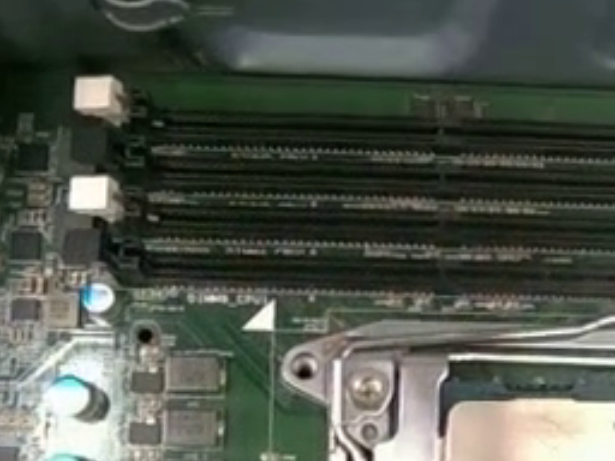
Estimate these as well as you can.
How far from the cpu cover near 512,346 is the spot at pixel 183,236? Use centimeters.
7 centimeters
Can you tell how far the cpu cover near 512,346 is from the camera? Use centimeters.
19 centimeters
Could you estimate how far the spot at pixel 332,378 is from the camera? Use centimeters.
19 centimeters
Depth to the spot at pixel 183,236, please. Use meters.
0.20 meters
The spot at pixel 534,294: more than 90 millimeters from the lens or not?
yes
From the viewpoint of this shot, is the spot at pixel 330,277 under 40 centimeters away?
yes
